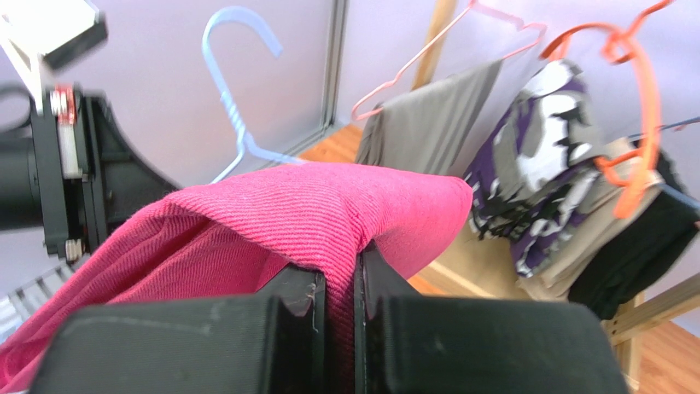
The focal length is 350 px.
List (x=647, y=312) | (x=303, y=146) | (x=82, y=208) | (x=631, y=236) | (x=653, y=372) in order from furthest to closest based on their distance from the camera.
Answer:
(x=303, y=146) → (x=653, y=372) → (x=647, y=312) → (x=631, y=236) → (x=82, y=208)

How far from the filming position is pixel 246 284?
133 mm

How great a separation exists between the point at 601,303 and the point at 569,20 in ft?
1.445

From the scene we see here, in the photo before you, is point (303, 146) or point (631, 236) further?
point (303, 146)

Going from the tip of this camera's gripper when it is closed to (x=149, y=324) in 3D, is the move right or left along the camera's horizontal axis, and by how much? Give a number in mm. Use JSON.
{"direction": "left", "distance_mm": 18}

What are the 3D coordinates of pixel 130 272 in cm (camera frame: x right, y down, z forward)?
(-7.1, 2.5, 11.5)

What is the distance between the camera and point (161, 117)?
0.647 meters

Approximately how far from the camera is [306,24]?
0.802 m

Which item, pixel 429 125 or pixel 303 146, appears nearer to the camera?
pixel 429 125

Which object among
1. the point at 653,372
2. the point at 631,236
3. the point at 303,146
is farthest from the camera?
the point at 303,146

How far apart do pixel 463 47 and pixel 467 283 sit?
46.1cm

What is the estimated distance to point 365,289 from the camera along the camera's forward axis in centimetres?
8.2

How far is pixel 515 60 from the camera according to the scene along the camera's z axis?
641 mm

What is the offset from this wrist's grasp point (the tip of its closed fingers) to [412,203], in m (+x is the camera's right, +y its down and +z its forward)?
(0.031, -0.014, 0.009)

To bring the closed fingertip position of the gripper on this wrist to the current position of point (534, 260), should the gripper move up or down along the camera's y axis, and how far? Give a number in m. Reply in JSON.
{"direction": "down", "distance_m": 0.085}

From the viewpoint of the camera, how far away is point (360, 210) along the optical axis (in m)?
0.116

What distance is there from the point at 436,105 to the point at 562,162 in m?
0.212

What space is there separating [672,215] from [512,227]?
0.203 m

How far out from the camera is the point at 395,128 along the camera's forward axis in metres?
0.551

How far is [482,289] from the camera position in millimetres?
718

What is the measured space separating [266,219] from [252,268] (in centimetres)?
3.9

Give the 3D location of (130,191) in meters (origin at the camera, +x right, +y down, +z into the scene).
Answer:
(-0.140, -0.003, 0.228)

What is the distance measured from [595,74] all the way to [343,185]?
0.656m

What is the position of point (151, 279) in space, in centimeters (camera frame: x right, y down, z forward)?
(-6.3, 2.7, 11.4)

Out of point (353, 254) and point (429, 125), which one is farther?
point (429, 125)

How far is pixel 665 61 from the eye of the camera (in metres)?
0.520

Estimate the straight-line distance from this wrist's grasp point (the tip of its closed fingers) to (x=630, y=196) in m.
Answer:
0.341
